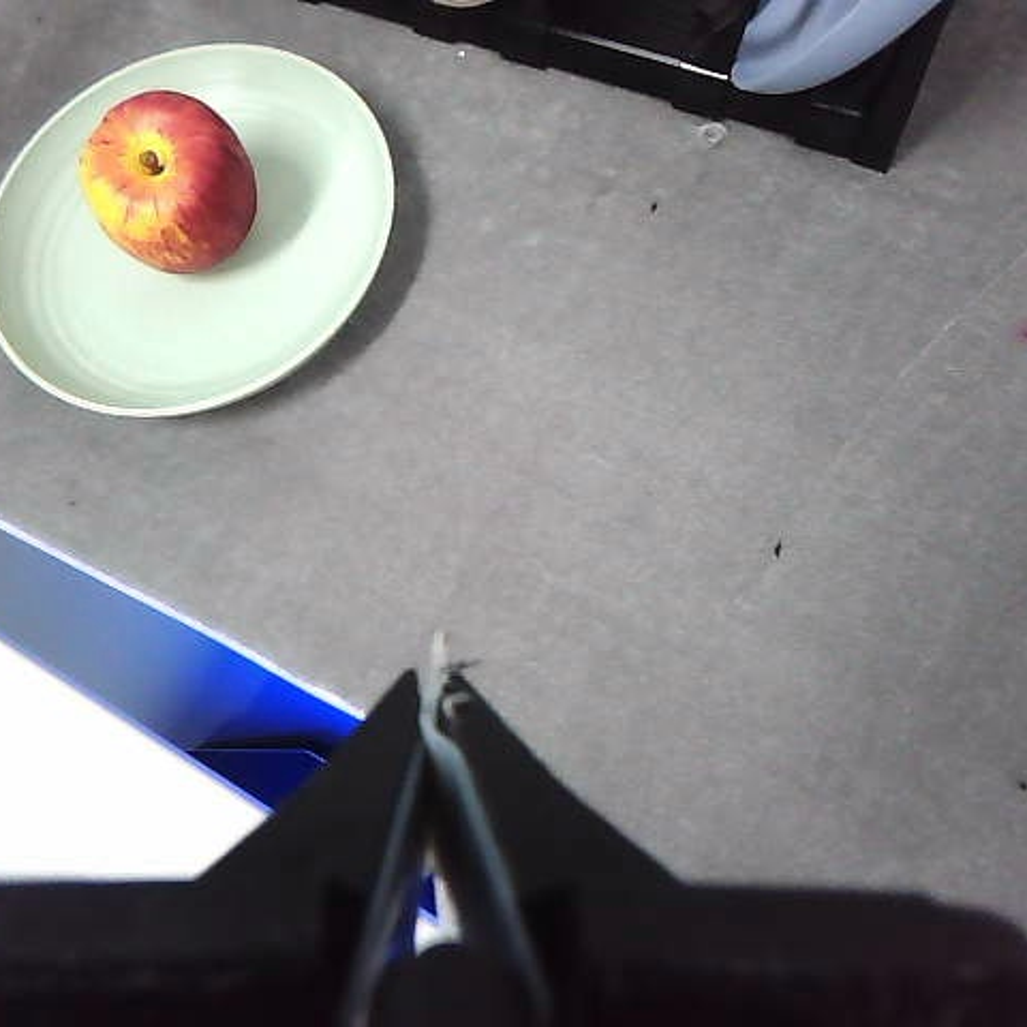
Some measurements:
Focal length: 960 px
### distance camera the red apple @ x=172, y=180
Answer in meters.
0.402 meters, roughly.

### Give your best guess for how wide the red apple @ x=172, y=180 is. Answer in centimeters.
Around 6.9 centimeters across.

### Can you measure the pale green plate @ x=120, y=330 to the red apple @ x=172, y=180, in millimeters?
~84 millimeters

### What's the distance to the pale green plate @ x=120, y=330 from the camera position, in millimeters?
Close to 455 millimeters.

